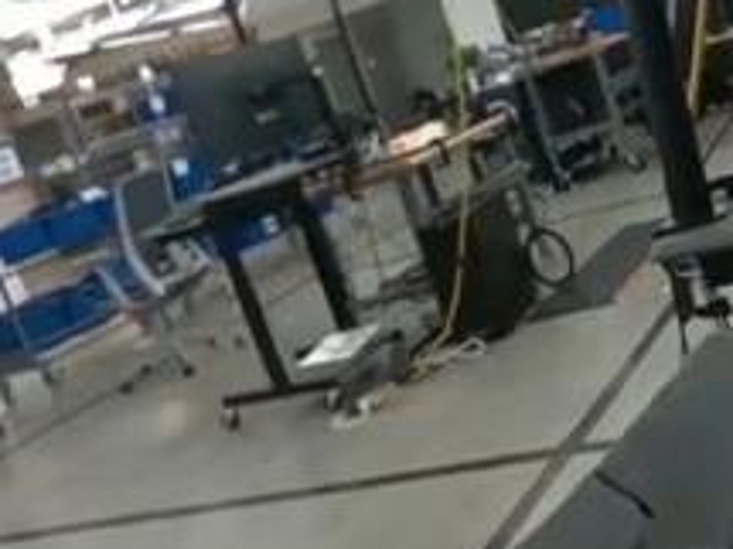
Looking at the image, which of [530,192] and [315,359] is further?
[530,192]

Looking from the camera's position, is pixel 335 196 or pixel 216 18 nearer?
pixel 335 196

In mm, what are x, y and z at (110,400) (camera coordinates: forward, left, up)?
(6004, 1196, -606)

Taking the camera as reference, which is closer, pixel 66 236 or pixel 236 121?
pixel 236 121

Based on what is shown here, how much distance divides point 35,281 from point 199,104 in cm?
180.6

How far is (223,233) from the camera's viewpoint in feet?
16.093

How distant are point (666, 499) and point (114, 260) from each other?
6.183 m

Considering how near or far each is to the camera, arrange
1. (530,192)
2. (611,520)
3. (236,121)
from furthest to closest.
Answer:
(530,192) → (236,121) → (611,520)

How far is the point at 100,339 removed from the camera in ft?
20.339

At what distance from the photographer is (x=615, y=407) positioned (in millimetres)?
3567

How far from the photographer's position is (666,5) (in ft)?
3.737

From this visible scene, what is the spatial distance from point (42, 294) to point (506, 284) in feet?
8.007

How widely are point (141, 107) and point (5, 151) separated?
0.655 meters

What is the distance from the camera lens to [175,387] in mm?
5827

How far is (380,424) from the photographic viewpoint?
14.190 ft

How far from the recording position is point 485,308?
486.0 cm

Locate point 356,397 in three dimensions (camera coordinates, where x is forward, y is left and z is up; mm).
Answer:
(4734, 17, -497)

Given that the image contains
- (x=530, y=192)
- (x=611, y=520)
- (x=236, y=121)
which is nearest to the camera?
(x=611, y=520)

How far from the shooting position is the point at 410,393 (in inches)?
177.74

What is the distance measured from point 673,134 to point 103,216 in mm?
5186

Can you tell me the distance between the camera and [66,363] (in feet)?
20.397

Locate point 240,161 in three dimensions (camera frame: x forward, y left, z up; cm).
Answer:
(472.3, 48.0, 46.1)

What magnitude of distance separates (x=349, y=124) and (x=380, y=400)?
1445 millimetres
